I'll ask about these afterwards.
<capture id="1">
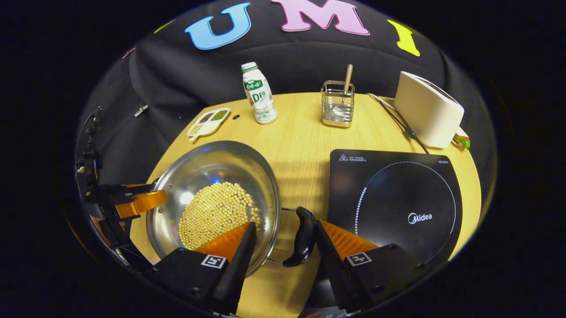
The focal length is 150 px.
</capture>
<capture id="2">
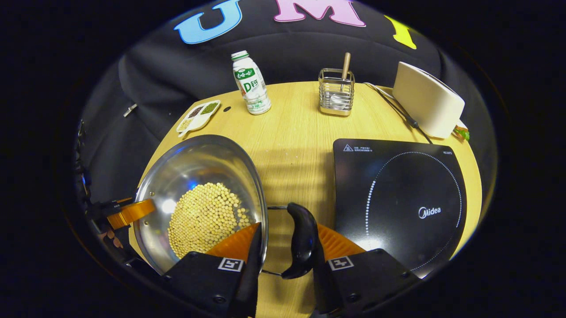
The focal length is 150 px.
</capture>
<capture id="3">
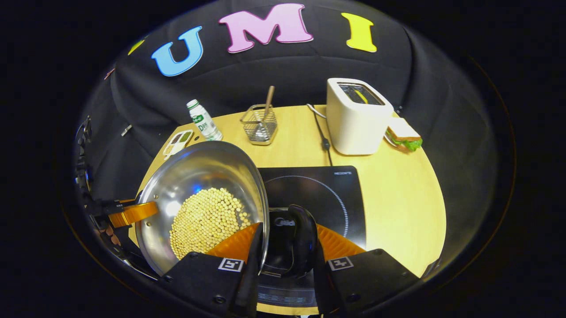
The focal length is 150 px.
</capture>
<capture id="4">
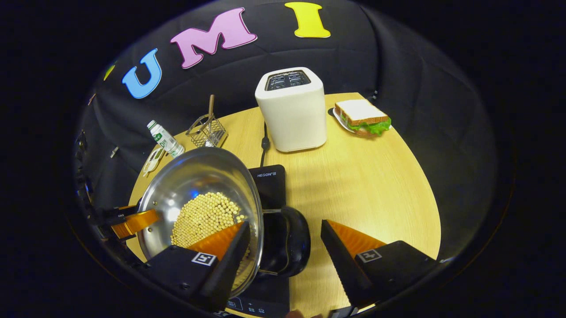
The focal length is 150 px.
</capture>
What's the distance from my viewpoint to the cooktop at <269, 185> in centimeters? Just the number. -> 22.9
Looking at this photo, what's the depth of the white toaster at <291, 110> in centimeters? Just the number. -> 22.5
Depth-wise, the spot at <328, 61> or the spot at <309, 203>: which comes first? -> spot at <309, 203>
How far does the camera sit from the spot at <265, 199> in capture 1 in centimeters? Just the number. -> 19.7
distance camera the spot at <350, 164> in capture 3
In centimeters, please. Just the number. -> 33.9
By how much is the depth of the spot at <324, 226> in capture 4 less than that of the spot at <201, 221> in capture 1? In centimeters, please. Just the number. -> 7.5
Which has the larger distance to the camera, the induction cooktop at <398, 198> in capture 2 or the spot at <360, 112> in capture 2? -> spot at <360, 112> in capture 2
